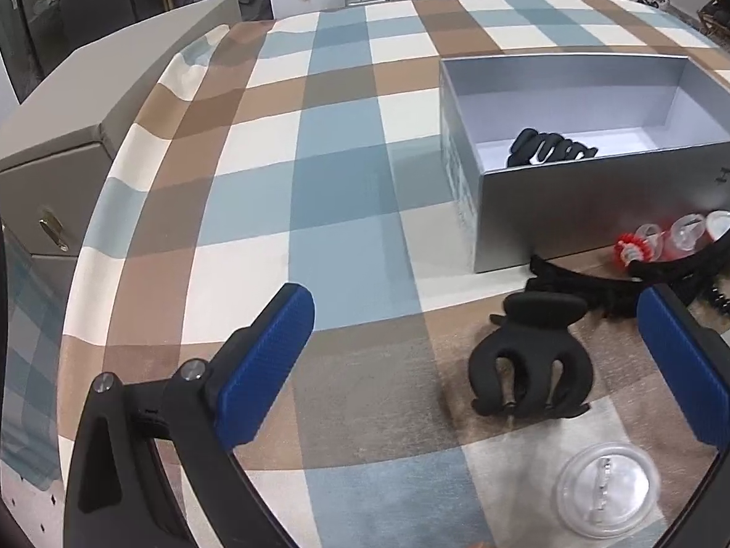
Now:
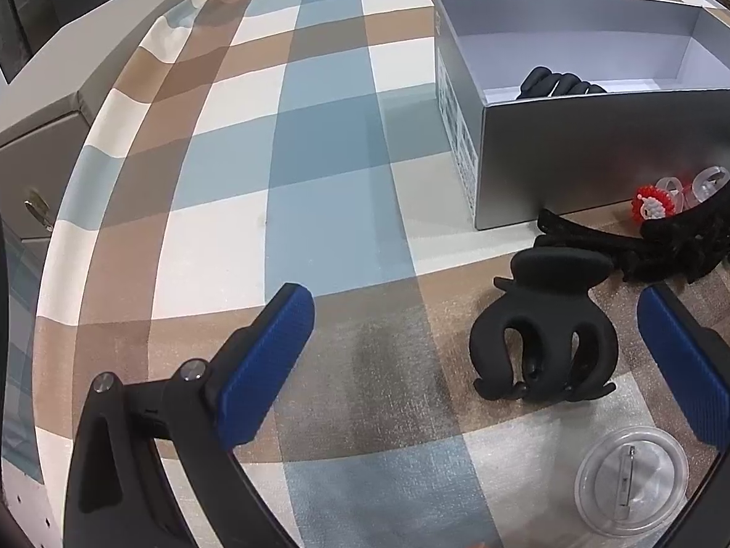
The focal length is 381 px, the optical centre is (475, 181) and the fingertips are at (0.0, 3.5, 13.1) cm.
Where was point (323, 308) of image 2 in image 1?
[339, 336]
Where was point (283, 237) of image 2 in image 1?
[303, 275]
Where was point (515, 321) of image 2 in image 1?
[506, 352]
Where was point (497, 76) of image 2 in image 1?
[495, 130]
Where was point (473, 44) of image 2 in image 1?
[473, 104]
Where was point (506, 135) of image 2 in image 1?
[500, 195]
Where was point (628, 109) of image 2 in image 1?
[609, 168]
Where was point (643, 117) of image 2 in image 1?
[624, 173]
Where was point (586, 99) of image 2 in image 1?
[568, 164]
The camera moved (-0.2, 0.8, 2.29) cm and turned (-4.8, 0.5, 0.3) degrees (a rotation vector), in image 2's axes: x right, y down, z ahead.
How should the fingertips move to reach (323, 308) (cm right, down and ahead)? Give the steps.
In image 1: (339, 336)
Lens distortion: large, but it mostly cancels out here
With the camera's turn undone = (339, 336) rotated by (4.8, -0.5, -0.3) degrees = (340, 301)
Disparity in x = 340 - 323 = 17 px
Pixels from centre = 340 - 475 = -135 px
Depth = (focal length · move right - pixels from centre · move ahead) / disparity = (381 · (-0.2) - (-135) · 2.29) / 17 = (-76.2 - (-309.15)) / 17 = 232.95 / 17 = 13.7 cm
Right of the camera ≈ -6.1 cm
Down from the camera ≈ 5.1 cm
From the fingertips = (right, down, depth) - fingertips = (-6.1, 5.1, 13.7) - (0.0, 3.5, 13.1) = (-6.1, 1.6, 0.6) cm
Would closing now pinch that exact spot? no
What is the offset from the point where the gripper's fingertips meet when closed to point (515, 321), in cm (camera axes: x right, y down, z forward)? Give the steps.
In image 1: (506, 352)
Lens distortion: small
With the camera's turn undone = (506, 352) rotated by (4.8, -0.5, -0.3) degrees = (502, 315)
Disparity in x = 502 - 515 = -13 px
Pixels from centre = 502 - 475 = 27 px
Depth = (focal length · move right - pixels from centre · move ahead) / disparity = (381 · (-0.2) - 27 · 2.29) / (-13) = (-76.2 - 61.83) / (-13) = -138.03 / (-13) = 10.6 cm
Right of the camera ≈ 1.2 cm
Down from the camera ≈ 4.1 cm
From the fingertips = (right, down, depth) - fingertips = (1.2, 4.1, 10.6) - (0.0, 3.5, 13.1) = (1.2, 0.6, -2.5) cm
Would closing now pinch that exact spot? maybe
